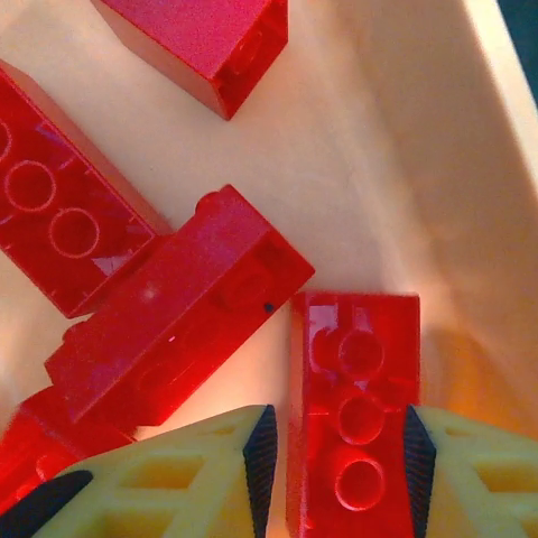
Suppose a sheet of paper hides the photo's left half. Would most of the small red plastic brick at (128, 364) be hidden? Yes
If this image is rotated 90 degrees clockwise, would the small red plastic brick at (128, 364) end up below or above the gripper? Above
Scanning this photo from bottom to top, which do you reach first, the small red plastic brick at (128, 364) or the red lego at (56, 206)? The small red plastic brick
